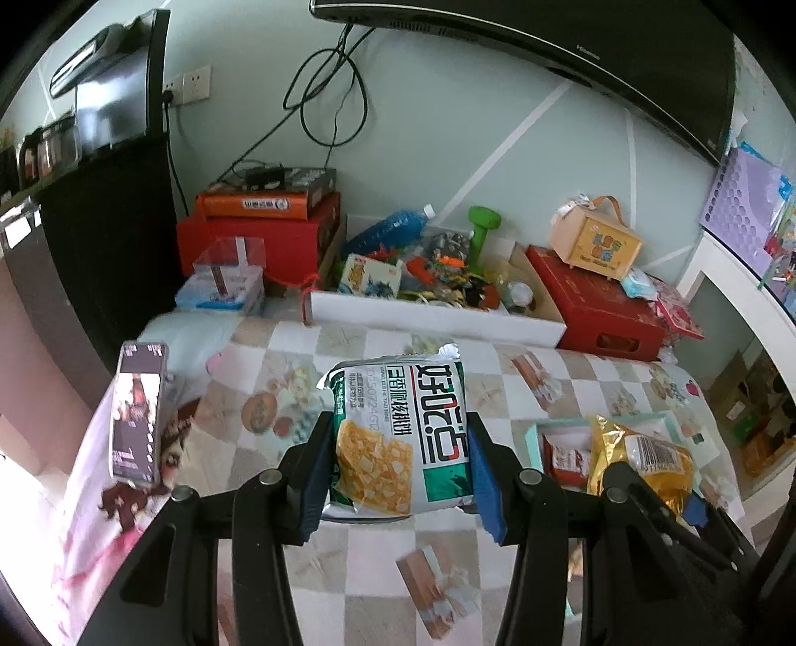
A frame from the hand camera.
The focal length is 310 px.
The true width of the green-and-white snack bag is 1.8 inches.
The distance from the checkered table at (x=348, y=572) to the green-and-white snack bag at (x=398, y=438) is 8.3 inches.
